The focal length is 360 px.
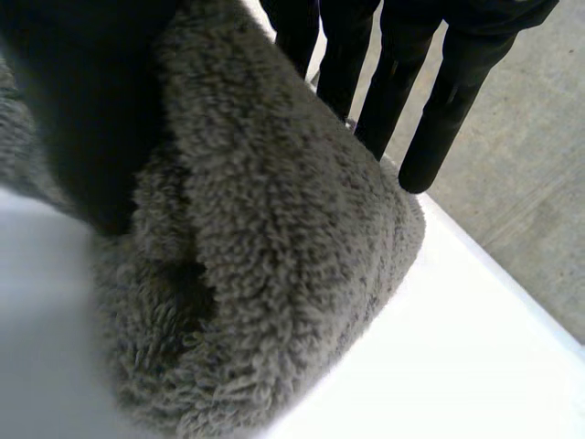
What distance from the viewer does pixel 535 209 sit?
1.919 ft

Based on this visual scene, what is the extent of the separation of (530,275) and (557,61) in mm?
355

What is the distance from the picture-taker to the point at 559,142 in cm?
57.3

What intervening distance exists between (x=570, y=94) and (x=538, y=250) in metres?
0.254

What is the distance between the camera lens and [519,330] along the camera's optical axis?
338mm

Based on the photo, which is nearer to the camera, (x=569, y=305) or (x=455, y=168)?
(x=569, y=305)

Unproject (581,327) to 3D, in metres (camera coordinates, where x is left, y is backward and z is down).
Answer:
(-0.434, -0.529, 0.165)

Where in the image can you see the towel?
[273,274]

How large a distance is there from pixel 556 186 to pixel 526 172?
4.9 centimetres

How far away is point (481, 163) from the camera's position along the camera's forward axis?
2.118ft

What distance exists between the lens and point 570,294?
543 mm

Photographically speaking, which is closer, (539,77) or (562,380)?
(562,380)

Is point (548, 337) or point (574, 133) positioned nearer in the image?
point (548, 337)

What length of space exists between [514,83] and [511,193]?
19.5 cm

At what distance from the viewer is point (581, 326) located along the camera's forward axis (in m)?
0.529

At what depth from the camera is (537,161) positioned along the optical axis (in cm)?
59.0

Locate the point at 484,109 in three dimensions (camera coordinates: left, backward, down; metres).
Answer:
(-0.357, -0.652, -0.196)

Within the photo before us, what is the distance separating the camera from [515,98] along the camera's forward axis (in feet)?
2.041
